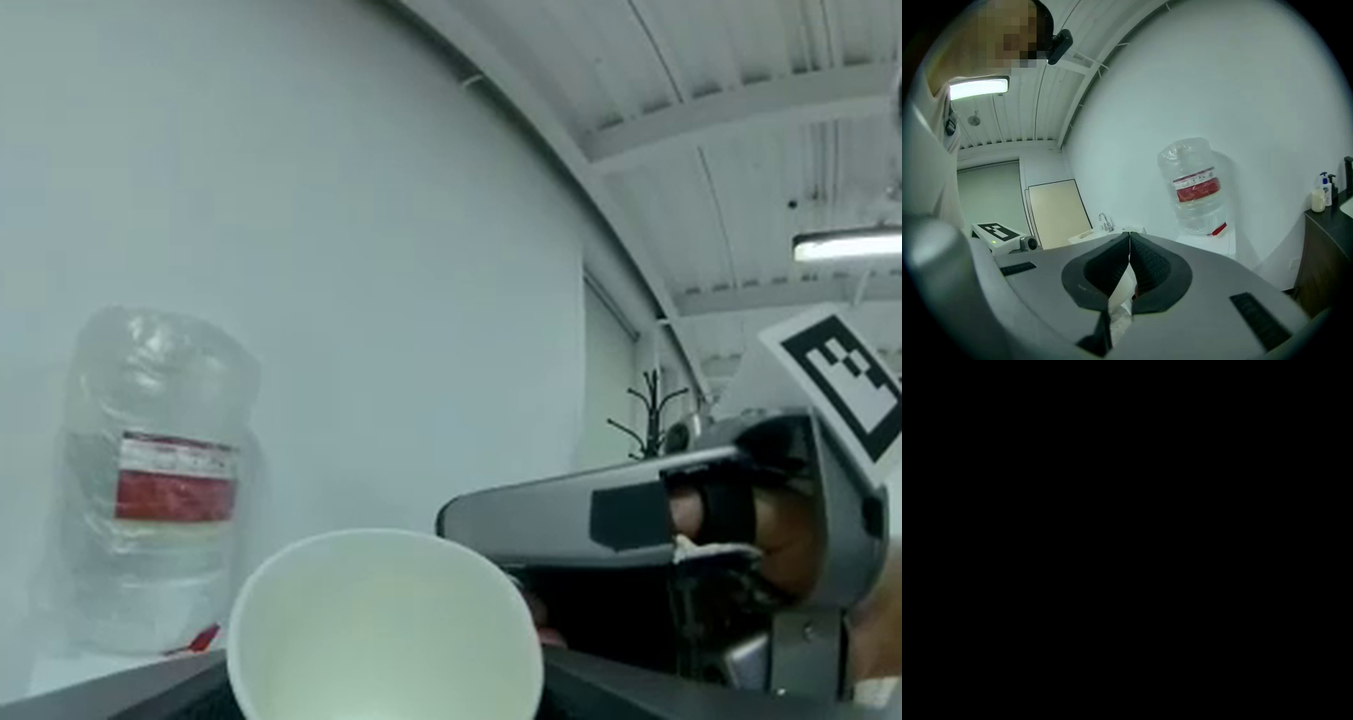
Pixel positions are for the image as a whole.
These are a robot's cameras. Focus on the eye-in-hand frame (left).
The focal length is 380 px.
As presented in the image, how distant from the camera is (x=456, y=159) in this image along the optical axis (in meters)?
1.372

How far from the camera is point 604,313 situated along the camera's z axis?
2788 mm

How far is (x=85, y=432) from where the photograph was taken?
0.978 ft

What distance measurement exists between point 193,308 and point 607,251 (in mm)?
2467

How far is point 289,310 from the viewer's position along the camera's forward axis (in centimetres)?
77.8

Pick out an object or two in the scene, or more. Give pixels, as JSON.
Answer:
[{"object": "cup", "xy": [382, 690]}]

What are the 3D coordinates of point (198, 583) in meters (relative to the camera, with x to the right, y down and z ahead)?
(-0.296, 0.252, 0.336)

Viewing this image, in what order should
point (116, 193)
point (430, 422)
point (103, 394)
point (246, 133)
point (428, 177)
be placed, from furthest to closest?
point (428, 177), point (430, 422), point (246, 133), point (116, 193), point (103, 394)

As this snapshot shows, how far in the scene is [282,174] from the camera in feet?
2.709

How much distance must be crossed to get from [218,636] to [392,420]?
62.6cm

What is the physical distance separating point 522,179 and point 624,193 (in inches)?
35.71

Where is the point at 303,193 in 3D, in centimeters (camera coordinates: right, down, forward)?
(-32.3, -40.1, 85.9)

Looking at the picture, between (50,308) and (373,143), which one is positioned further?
(373,143)

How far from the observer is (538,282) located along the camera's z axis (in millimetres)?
1669

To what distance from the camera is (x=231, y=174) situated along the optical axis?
0.728 m

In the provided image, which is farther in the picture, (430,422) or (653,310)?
(653,310)

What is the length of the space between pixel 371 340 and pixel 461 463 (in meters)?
0.449

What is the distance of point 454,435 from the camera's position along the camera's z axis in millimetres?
1100
